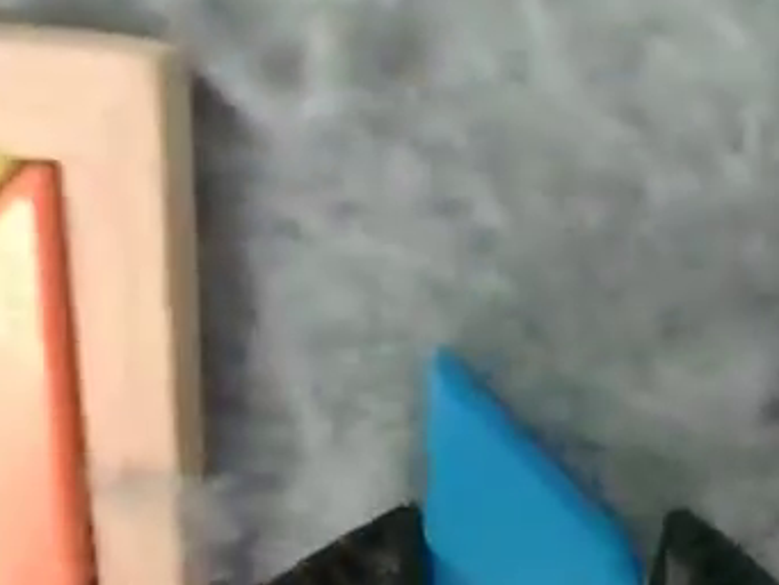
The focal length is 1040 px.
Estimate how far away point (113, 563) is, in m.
0.111
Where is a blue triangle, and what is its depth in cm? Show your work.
Location: (517, 563)
Edge pixels: (425, 536), (630, 549)
Size in pixels = √((630 − 425)² + (549 − 536)²) = 205 px
Actual size ≈ 2.2 cm
Distance = focal length × actual size / size in pixels = 1040 × 2.2 / 205 = 11.2 cm
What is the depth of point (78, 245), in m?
0.096
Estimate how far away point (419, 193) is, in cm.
10.1
